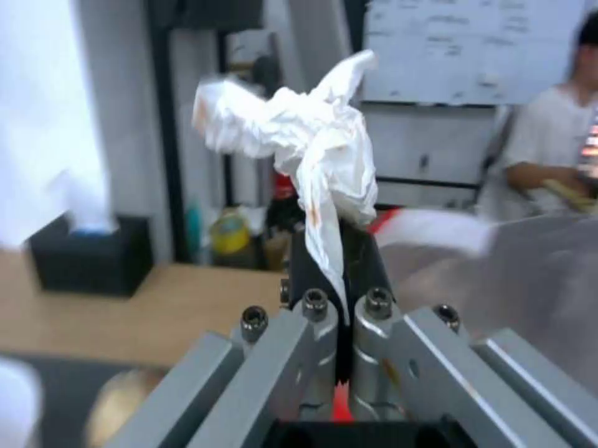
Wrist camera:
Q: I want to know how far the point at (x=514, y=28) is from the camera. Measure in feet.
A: roughly 7.7 feet
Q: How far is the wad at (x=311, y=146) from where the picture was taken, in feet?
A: roughly 0.4 feet
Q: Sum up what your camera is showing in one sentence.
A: A grey and black gripper holds a crumpled white piece of tissue or cloth in a blurry indoor workspace.
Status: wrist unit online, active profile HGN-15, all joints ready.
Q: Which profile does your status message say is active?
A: The active profile is HGN-15.
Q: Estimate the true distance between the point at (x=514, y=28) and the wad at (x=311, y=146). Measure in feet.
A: roughly 9.8 feet
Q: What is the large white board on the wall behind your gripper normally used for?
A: Writing notes with markers
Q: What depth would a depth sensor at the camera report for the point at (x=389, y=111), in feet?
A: roughly 9.1 feet
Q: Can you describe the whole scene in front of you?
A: My gripper is holding a crumpled white piece of tissue or cloth up in the air. Behind it, blurred, are a light wooden surface with a dark box on it and a whiteboard with writing on the wall. A person in a pale top and a dark cap is at the right edge.
